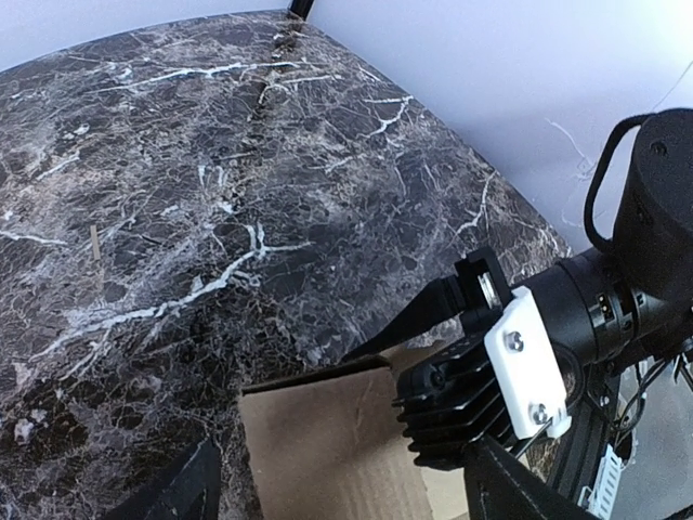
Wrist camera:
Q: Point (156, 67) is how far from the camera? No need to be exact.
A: about 35 cm
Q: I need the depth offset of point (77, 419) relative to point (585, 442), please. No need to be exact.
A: about -14 cm
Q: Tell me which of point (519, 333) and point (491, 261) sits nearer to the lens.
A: point (519, 333)
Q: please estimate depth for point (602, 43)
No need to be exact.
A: about 38 cm
